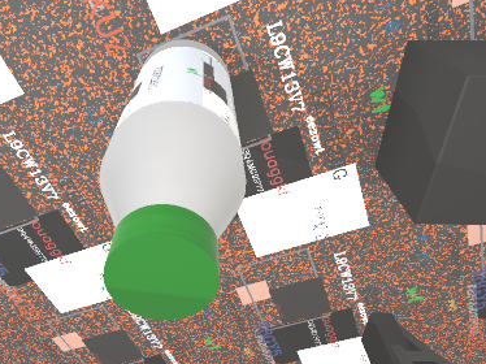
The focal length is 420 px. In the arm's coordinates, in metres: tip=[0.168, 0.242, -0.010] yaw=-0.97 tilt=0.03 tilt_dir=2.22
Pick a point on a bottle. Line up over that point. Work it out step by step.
Bottle: pixel (172, 183)
Where the gripper would land: (148, 274)
Error right in the picture ≈ 0.005 m
Error up in the picture ≈ 0.013 m
Picture right, in the arm's axes = (cos(yaw), sin(yaw)) = (cos(-0.97), sin(-0.97)) = (0.565, -0.825)
Picture up, in the arm's axes = (-sin(yaw), cos(yaw)) = (0.825, 0.565)
Move = error right × picture right + error up × picture up = 0.005 × (0.565, -0.825) + 0.013 × (0.825, 0.565) = (0.014, 0.003) m
Target = tip + move = (0.168, 0.242) + (0.014, 0.003) = (0.182, 0.245) m
Distance to move = √(0.014² + 0.003²) = 0.014 m
Lined up already (within 0.02 m)? 0.014 < 0.02, so yes
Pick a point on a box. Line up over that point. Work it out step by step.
Box: pixel (458, 133)
Where the gripper would land: (148, 274)
Error right in the picture ≈ 0.124 m
Error up in the picture ≈ 0.001 m
Picture right, in the arm's axes = (cos(yaw), sin(yaw)) = (cos(-0.97), sin(-0.97)) = (0.565, -0.825)
Picture up, in the arm's axes = (-sin(yaw), cos(yaw)) = (0.825, 0.565)
Move = error right × picture right + error up × picture up = 0.124 × (0.565, -0.825) + 0.001 × (0.825, 0.565) = (0.071, -0.102) m
Target = tip + move = (0.168, 0.242) + (0.071, -0.102) = (0.239, 0.140) m
Distance to move = √(0.071² + (-0.102)²) = 0.124 m
Lined up already (within 0.02 m)? 0.124 ≥ 0.02, so no
